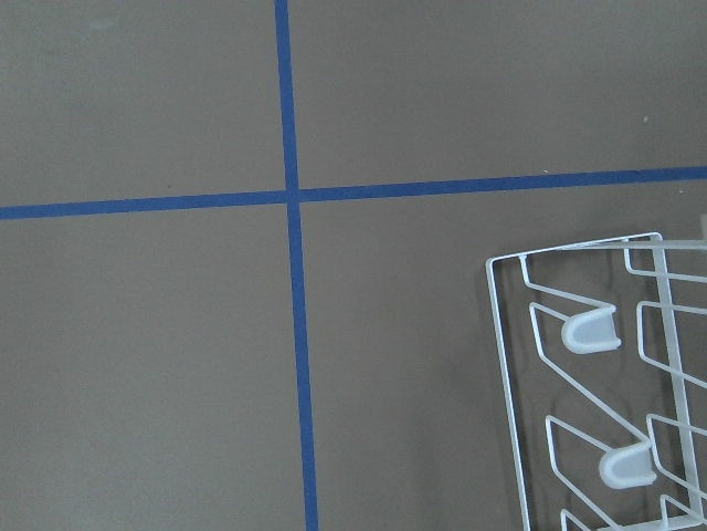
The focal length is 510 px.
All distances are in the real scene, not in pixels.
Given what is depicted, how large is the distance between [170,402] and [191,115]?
22.7cm

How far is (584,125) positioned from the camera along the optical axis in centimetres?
39.7

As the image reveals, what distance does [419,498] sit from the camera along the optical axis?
1.328 ft

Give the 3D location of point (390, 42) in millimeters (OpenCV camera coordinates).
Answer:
(29, -175, 399)

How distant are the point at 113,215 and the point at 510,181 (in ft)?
1.031

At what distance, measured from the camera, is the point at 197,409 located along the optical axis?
408 mm

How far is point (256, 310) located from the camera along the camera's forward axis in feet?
1.331

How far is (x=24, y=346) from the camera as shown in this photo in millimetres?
410

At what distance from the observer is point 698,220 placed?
15.61 inches

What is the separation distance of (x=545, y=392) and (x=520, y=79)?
0.244 meters

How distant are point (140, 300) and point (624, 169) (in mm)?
393

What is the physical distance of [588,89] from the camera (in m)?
0.396

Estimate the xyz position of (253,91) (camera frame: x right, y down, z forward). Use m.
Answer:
(-0.079, -0.138, 0.403)

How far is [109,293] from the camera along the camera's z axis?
408 millimetres

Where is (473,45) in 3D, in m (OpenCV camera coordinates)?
(0.093, -0.172, 0.398)

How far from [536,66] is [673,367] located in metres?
0.255

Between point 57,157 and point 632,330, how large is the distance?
18.58 inches

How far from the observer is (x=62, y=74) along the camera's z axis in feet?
1.335
